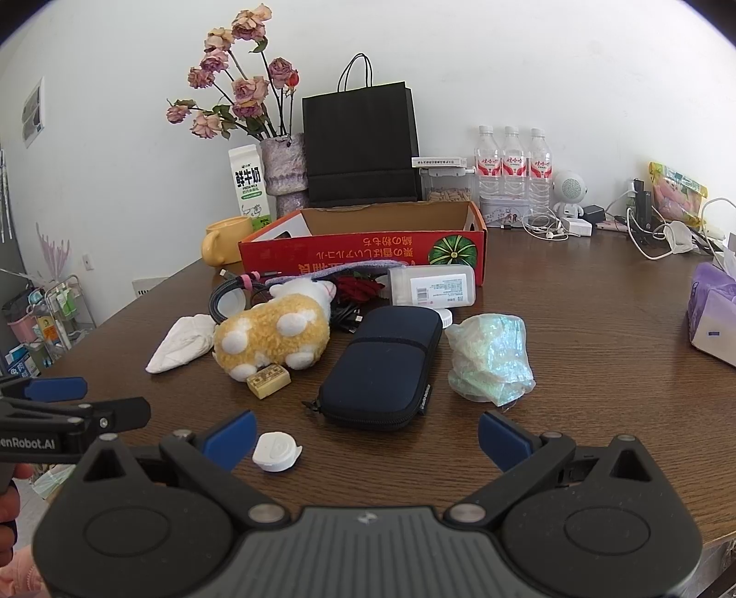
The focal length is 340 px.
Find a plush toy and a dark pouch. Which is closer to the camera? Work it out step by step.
Plush toy: pixel (287, 329), depth ≈ 26.5 cm
Dark pouch: pixel (376, 387), depth ≈ 22.7 cm
Depths: 22.7 < 26.5
Answer: dark pouch
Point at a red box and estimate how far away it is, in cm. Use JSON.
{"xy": [417, 233], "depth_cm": 39.0}
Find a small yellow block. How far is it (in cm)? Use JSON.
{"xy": [272, 378], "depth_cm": 26.9}
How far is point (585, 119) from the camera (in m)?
0.588
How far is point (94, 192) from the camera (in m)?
1.063
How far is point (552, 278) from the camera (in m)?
0.419
